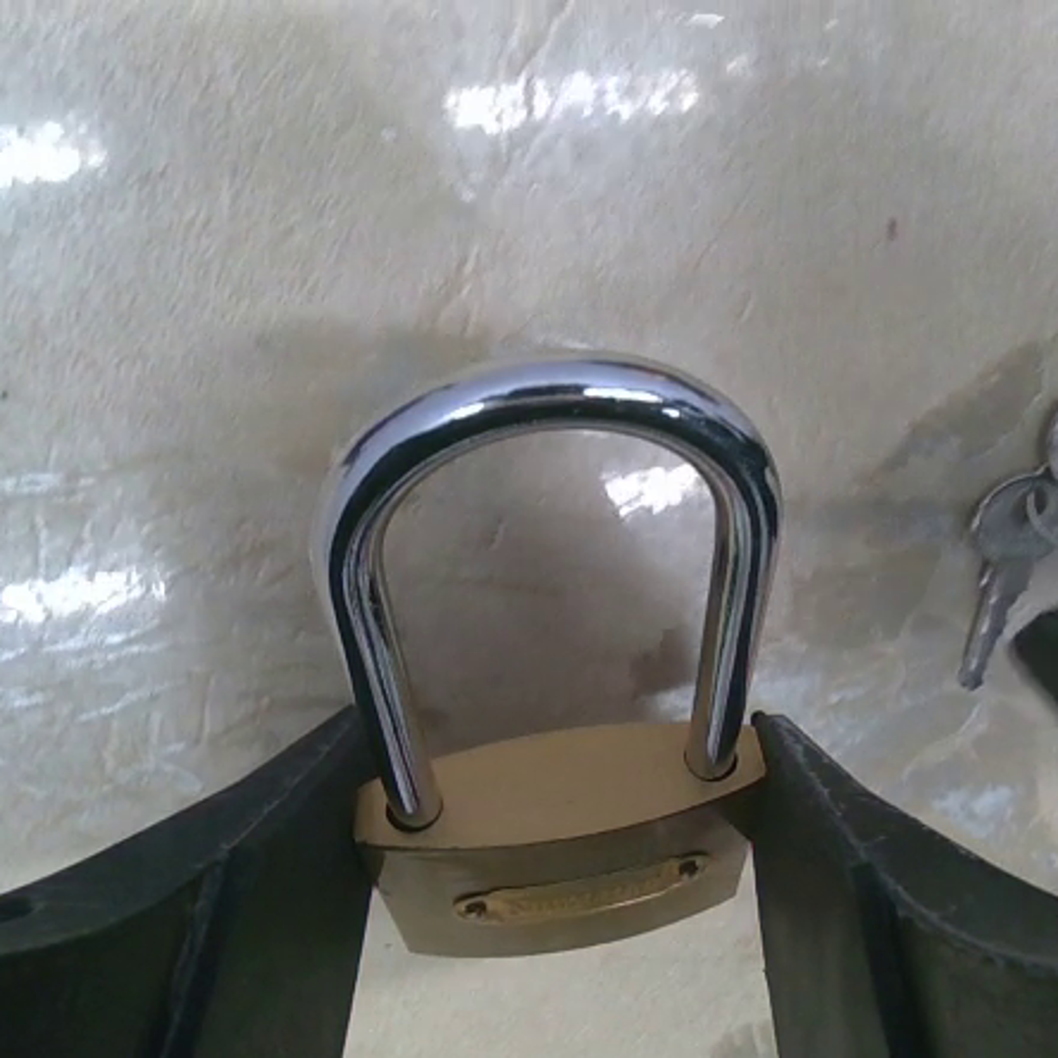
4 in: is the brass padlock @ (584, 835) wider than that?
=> No.
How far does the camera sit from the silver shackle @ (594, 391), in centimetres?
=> Its depth is about 7.4 cm.
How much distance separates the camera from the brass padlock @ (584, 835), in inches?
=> Somewhere near 4.5 in.
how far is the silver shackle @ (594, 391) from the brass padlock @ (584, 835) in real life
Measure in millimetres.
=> Roughly 62 mm.
